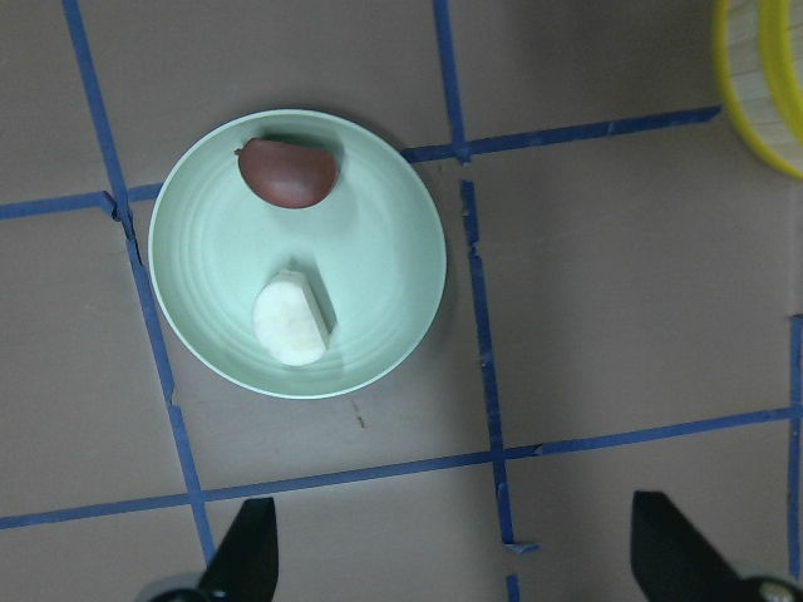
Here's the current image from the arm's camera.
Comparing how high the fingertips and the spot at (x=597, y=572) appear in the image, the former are higher.
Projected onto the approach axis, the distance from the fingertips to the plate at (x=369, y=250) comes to 10.4 inches.
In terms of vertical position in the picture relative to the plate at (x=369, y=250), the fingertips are further down.
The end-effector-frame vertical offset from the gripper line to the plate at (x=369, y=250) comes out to 2.6 inches up.
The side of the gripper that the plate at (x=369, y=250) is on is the left.
